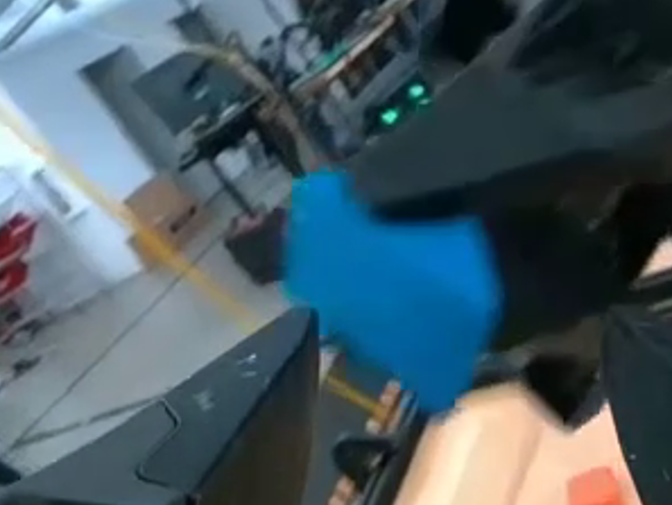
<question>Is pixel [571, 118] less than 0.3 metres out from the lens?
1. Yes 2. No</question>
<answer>1</answer>
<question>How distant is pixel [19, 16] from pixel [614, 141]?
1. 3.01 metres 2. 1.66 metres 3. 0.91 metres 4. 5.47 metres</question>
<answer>4</answer>
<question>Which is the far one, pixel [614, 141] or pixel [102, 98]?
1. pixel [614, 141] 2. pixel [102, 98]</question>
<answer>2</answer>
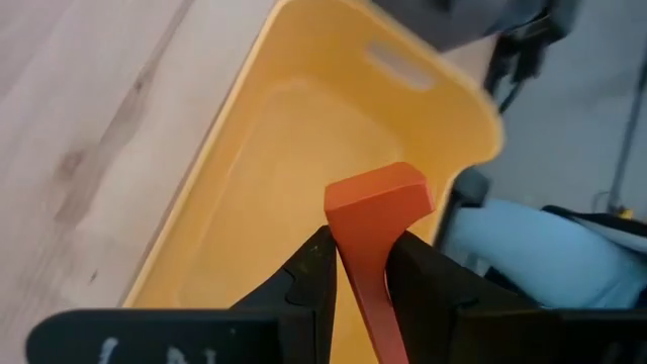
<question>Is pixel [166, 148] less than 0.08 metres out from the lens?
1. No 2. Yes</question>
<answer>1</answer>
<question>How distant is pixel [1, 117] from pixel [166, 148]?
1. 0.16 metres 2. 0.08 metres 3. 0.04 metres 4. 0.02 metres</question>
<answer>2</answer>
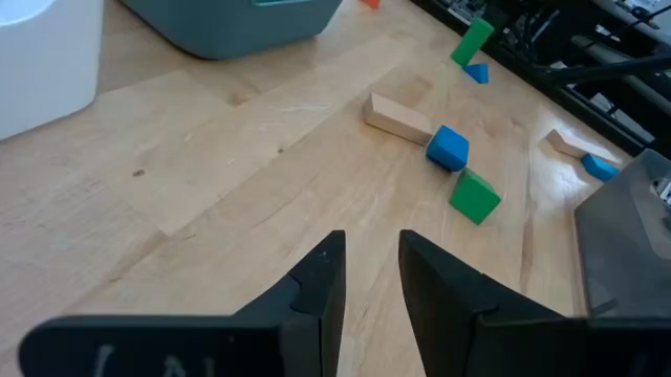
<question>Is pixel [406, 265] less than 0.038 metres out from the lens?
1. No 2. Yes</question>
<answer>1</answer>
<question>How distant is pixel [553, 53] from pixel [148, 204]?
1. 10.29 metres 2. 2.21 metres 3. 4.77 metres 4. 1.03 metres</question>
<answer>4</answer>
